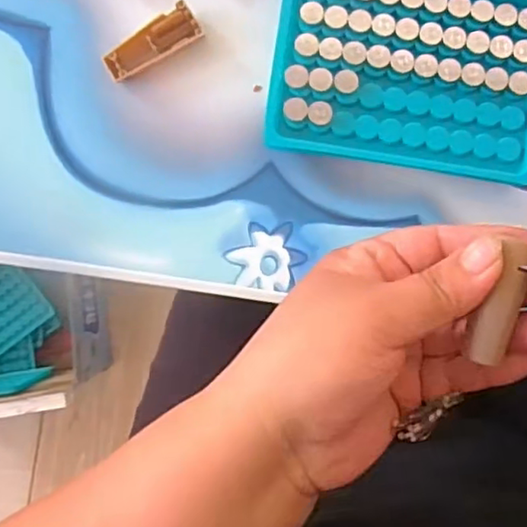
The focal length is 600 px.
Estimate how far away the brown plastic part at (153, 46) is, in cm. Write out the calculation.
Edge pixels: (109, 73), (194, 16)
Real span ≈ 5.1 cm
Span in the image = √((194 − 109)² + (73 − 16)²) = 102 px
Distance = focal length × real span / span in the image = 600 × 5.1 / 102 = 30.0 cm
